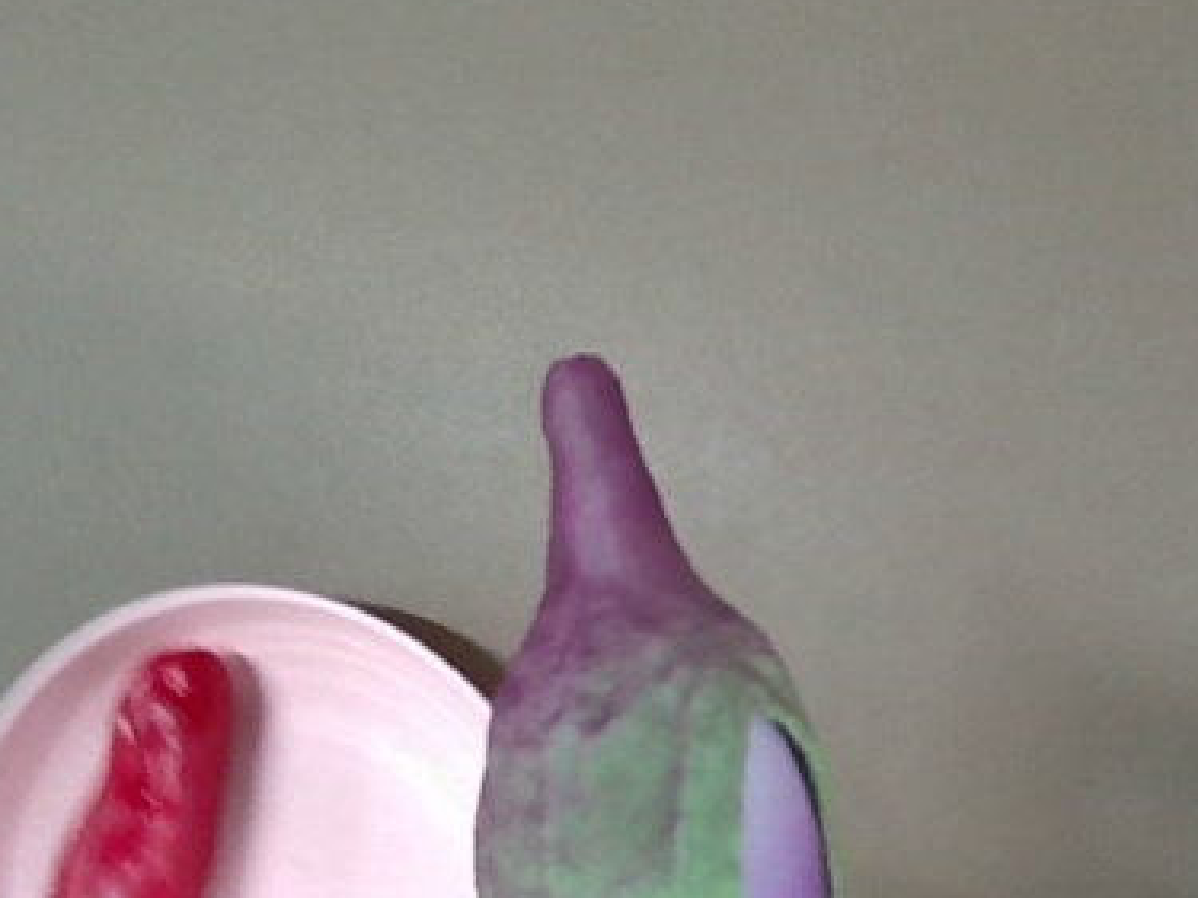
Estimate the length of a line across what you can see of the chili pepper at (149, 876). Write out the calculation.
Real size ≈ 3.9 cm
Opposite edges: (60, 860), (204, 886)
Size in the image = sqrt((204 - 60)^2 + (886 - 860)^2) = 146 px
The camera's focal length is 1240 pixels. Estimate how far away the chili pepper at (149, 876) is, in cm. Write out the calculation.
Distance = focal length * real size / size in the image = 1240 * 3.9 / 146 = 33.1 cm
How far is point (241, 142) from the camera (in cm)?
36.1
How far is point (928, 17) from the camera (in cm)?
32.5
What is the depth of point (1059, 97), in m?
0.319
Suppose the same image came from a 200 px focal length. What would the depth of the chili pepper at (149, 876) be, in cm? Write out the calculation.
Distance = focal length * real size / size in the image = 200 * 3.9 / 146 = 5.3 cm
